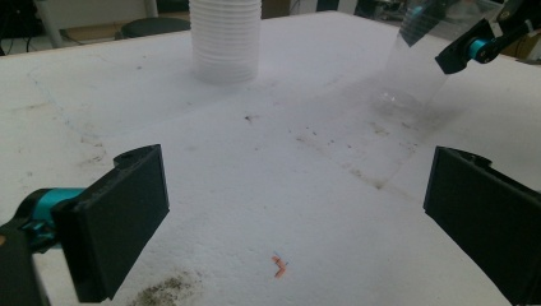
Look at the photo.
<question>How far into the scene is the cup near (414, 70), counting from the camera, in m?</question>
<answer>It's 0.258 metres away.</answer>
<question>Can you tell me which is farther away, the small orange scrap near (278, 265) or the spot at (227, 196)?</question>
<answer>That's the spot at (227, 196).</answer>
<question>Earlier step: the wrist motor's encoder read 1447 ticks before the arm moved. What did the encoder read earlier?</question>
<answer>The encoder read 1447 ticks before the arm moved.</answer>
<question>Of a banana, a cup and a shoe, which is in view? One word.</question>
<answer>Cup</answer>
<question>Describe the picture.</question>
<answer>Black gripper jaws face a marked white surface with translucent plastic containers farther back and another gripper at the upper right.</answer>
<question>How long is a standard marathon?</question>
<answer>A standard marathon is about 42.2 kilometres long.</answer>
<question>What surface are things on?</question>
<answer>A scuffed white tabletop</answer>
